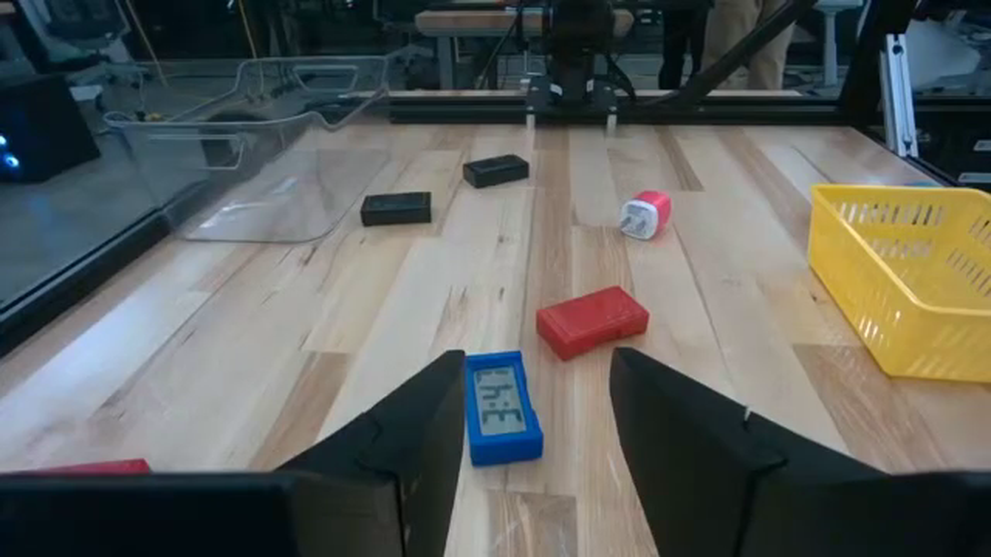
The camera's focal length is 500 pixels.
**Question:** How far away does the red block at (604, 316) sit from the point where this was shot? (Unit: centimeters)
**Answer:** The depth is 30.8 cm.

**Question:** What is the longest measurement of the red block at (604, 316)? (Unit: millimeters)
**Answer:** 65 mm end to end.

